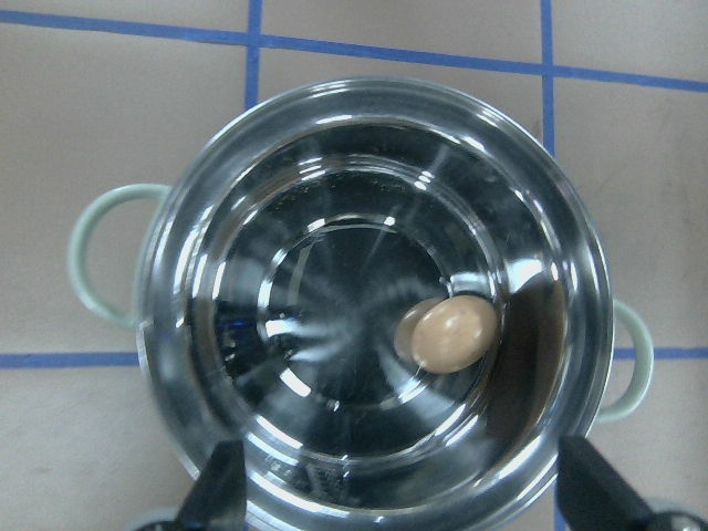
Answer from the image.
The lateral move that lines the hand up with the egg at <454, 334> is 4.7 centimetres to the right.
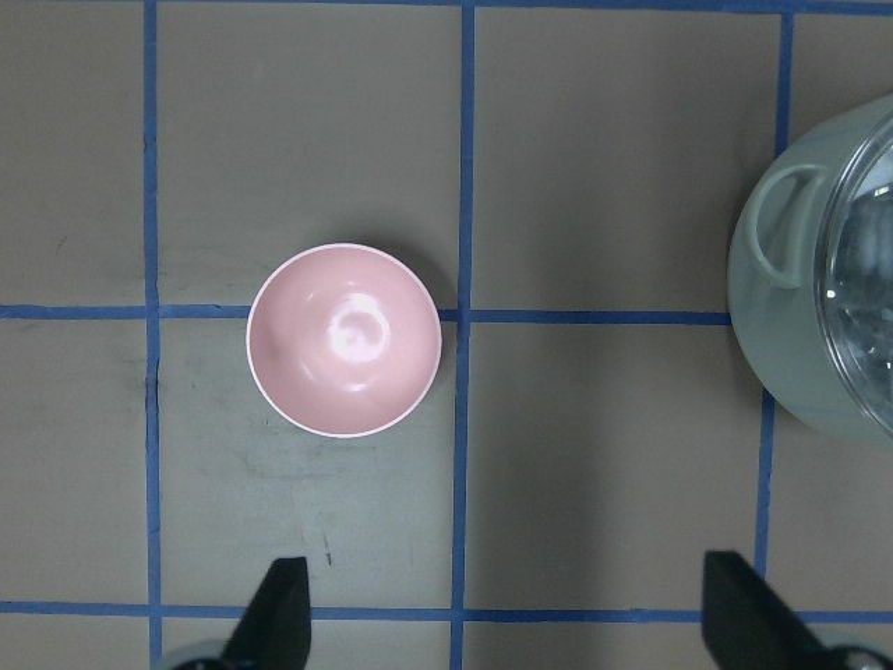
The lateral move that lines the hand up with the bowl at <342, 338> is 9.5 centimetres to the left.
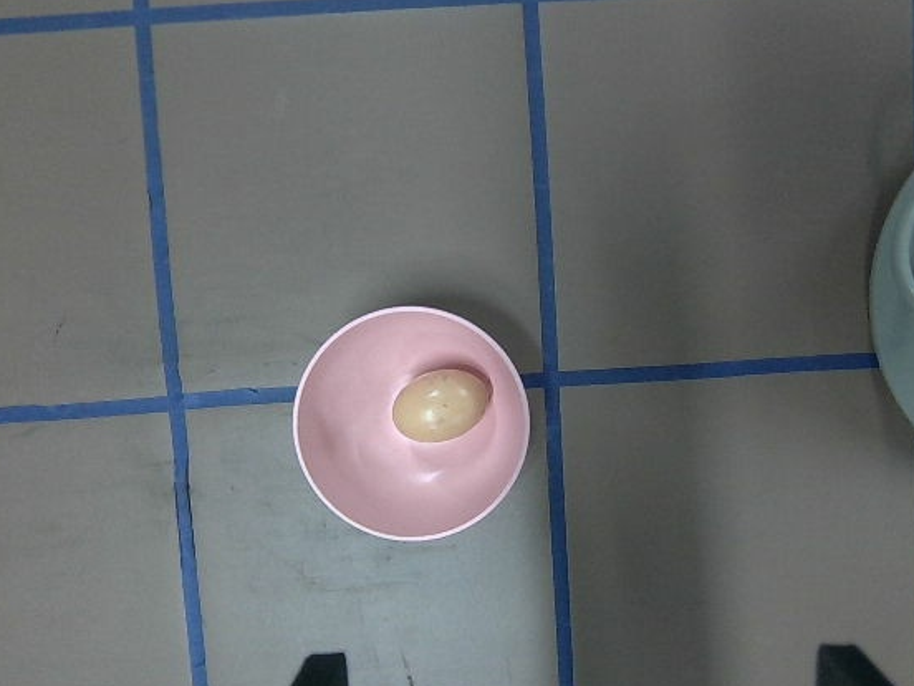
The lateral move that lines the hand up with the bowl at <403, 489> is 8.3 centimetres to the left.
